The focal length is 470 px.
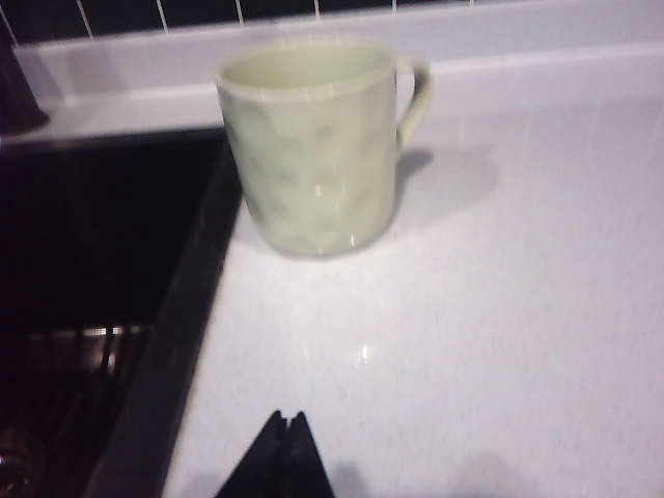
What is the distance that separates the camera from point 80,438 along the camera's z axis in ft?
1.094

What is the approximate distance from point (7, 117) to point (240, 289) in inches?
13.87

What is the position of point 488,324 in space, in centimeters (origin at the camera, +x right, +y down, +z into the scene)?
(6.8, 3.5, 21.4)

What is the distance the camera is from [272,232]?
266 millimetres

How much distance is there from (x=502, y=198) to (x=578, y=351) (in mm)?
121

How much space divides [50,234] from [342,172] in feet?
1.124

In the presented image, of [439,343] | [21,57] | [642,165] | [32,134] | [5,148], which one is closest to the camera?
[439,343]

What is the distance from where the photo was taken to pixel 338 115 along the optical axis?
0.212 metres

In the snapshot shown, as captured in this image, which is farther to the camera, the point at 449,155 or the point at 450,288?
the point at 449,155

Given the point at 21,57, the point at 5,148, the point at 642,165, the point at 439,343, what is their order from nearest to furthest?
the point at 439,343 < the point at 642,165 < the point at 5,148 < the point at 21,57

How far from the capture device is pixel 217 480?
0.165 meters

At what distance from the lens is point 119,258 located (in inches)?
18.11

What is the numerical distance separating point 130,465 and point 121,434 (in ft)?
0.048

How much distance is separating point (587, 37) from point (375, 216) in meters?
0.380

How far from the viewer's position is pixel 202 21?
1.579 ft

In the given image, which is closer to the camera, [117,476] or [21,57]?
[117,476]

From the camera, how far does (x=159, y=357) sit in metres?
0.208

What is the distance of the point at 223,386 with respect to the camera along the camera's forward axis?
198 millimetres

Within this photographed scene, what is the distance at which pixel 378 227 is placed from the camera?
267mm

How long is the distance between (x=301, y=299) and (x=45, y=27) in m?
0.451

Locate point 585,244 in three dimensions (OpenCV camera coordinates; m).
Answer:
(0.132, -0.002, 0.252)

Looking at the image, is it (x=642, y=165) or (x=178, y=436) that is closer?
(x=178, y=436)

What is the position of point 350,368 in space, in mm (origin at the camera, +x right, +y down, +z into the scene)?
(5, 51, 200)
